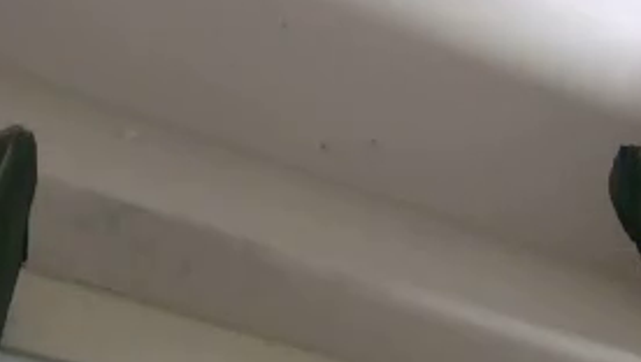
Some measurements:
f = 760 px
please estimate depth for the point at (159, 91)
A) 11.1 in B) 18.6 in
A
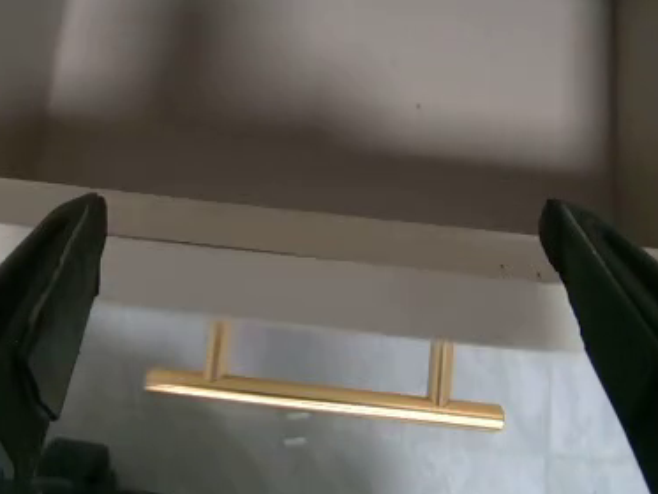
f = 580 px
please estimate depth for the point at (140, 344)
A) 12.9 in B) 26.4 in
B
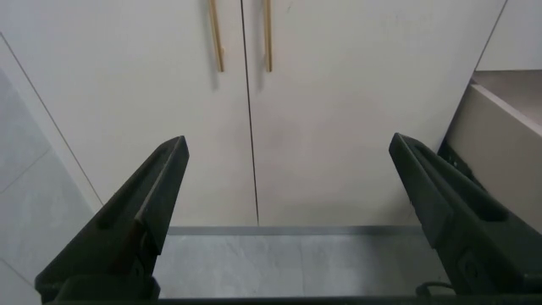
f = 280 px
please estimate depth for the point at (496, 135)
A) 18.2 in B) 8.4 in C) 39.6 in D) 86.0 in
A
